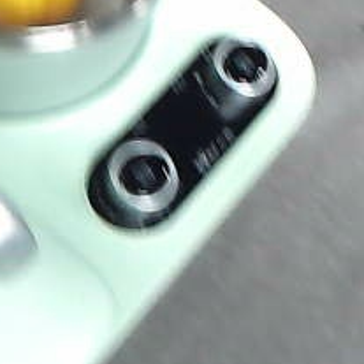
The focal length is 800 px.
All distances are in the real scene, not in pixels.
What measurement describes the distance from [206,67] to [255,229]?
10.5cm

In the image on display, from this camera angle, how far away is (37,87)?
1.208ft

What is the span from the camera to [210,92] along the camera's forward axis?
1.391 ft

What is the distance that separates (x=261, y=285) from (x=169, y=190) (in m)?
0.104

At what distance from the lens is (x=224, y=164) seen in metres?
0.418

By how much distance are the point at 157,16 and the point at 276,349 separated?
197mm

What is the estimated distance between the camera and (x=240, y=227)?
0.472 m

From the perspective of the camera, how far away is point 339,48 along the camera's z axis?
52.3 cm

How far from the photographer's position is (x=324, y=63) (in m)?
0.517

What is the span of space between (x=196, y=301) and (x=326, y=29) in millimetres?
203

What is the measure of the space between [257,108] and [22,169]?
129 mm

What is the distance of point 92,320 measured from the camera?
0.350 metres

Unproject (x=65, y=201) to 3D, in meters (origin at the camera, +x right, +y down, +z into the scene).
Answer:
(-0.057, 0.009, 0.396)

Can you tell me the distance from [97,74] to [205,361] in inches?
6.68

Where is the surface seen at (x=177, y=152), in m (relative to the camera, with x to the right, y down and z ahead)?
(-0.003, -0.016, 0.412)

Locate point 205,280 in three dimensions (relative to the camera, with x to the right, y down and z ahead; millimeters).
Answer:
(13, 55, 459)

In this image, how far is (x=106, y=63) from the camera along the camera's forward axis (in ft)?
1.244

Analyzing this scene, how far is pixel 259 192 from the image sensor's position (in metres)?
0.481
